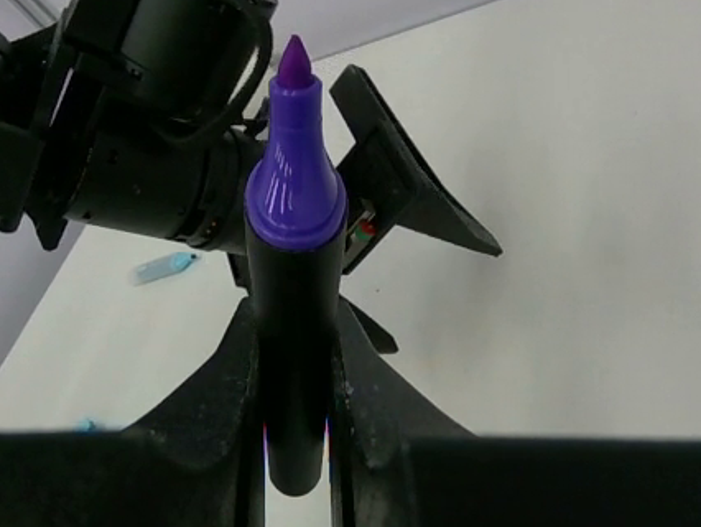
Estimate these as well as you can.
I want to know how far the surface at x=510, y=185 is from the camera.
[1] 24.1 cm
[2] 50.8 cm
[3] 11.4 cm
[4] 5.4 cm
2
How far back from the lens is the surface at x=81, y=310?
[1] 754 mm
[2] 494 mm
1
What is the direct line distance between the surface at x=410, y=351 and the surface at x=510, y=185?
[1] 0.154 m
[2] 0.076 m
1
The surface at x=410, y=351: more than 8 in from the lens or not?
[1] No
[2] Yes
2
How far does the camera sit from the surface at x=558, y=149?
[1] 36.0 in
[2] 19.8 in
2
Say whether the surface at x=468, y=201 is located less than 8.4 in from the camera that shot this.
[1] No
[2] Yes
1
